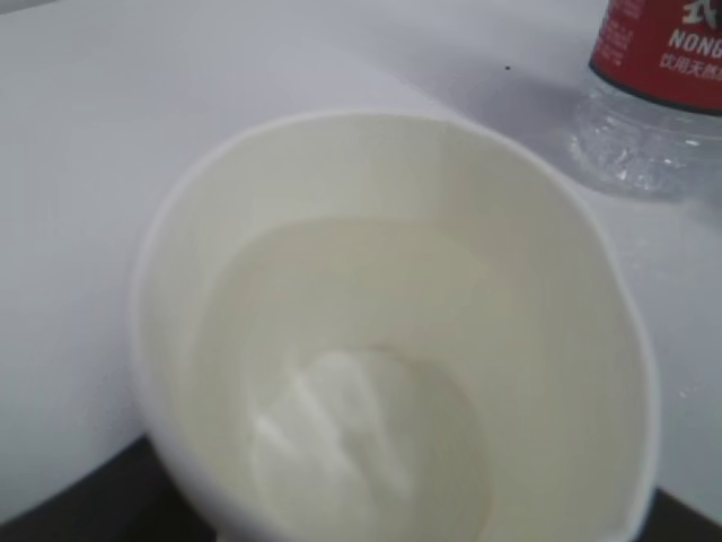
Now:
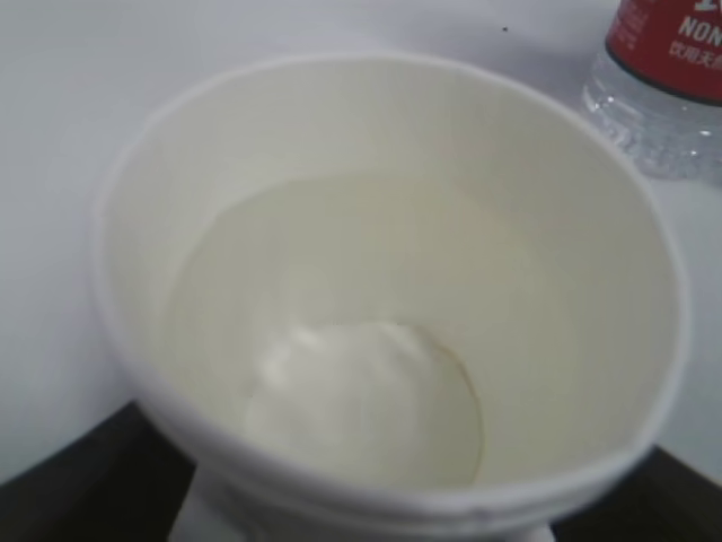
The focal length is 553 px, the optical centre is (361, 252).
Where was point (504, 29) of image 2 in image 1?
[507, 68]
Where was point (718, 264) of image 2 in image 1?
[716, 305]
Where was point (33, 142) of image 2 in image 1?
[48, 175]
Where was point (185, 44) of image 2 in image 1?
[198, 81]
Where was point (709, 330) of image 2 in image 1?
[708, 370]
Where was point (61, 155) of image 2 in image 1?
[75, 187]
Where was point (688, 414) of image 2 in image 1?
[689, 455]
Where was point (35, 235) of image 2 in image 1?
[48, 266]
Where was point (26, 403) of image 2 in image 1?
[36, 434]
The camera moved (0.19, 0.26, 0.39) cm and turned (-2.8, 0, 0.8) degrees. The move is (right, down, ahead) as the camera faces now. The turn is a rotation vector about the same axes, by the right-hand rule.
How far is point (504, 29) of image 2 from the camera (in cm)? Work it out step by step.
Same point in image 1: (507, 68)
Lens distortion: small
Without the rotation = (507, 68) rotated by (2.8, 0, -0.8) degrees = (507, 35)
Shift in y = 35 - 29 = 6 px, too small to triangulate
Estimated depth ≈ 27.3 cm
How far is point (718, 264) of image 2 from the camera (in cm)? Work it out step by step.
Same point in image 1: (716, 305)
Lens distortion: small
Without the rotation = (716, 305) rotated by (2.8, 0, -0.8) degrees = (715, 273)
Shift in y = 273 - 264 = 9 px, too small to triangulate
Estimated depth ≈ 17.6 cm
